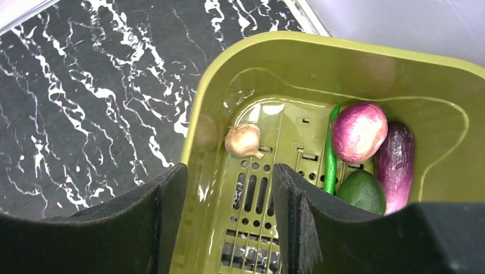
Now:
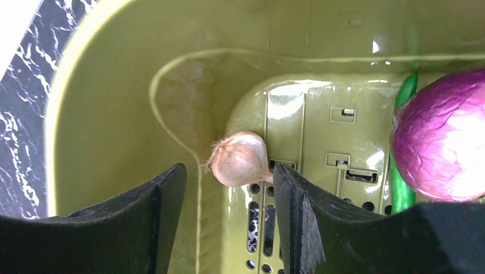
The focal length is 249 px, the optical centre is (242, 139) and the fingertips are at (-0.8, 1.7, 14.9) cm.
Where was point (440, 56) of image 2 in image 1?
[351, 96]
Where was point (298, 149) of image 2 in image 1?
[276, 139]
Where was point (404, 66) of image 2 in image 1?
[334, 100]
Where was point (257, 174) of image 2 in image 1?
[251, 152]
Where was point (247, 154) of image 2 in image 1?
[248, 138]
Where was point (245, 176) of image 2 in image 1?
[243, 151]
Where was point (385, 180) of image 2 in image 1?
[322, 160]
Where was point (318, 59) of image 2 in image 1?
[300, 87]
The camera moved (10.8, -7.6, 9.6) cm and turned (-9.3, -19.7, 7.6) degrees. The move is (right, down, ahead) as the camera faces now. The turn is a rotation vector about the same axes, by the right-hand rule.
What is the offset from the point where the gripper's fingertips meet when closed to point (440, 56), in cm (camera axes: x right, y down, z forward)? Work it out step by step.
In image 1: (351, 96)
Lens distortion: small
With the camera's turn undone = (351, 96) rotated by (9.3, 19.7, -7.6) degrees = (475, 9)
Parallax in y = 9 - 56 = -47 px
Pixels from centre = 9 - 139 = -130 px
Depth = (focal length * move down - pixels from centre * move ahead) / parallax = (249 * (-7.6) - (-130) * 9.6) / (-47) = (-1892.4 - (-1248)) / (-47) = -644.4 / (-47) = 13.7 cm
Right of the camera ≈ 11.1 cm
Down from the camera ≈ -4.6 cm
From the fingertips = (right, down, depth) - fingertips = (11.1, -4.6, 13.7) - (-0.8, 1.7, 14.9) = (11.9, -6.3, -1.2) cm
Between the fingers? no
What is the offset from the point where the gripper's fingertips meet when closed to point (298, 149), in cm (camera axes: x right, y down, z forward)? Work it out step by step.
In image 1: (276, 139)
Lens distortion: small
With the camera's turn undone = (276, 139) rotated by (9.3, 19.7, -7.6) degrees = (369, 84)
Parallax in x = 369 - 298 = 71 px
Pixels from centre = 369 - 242 = 127 px
Depth = (focal length * move right - pixels from centre * move ahead) / parallax = (249 * 10.8 - 127 * 9.6) / 71 = (2689.2 - 1219.2) / 71 = 1470 / 71 = 20.7 cm
Right of the camera = (x - centre x) * depth / focal length = (298 - 242) * 20.7 / 249 = 4.7 cm
Down from the camera = (y - centre y) * depth / focal length = (149 - 139) * 20.7 / 249 = 0.8 cm
From the fingertips = (right, down, depth) - fingertips = (4.7, 0.8, 20.7) - (-0.8, 1.7, 14.9) = (5.5, -0.9, 5.8) cm
Between the fingers? no
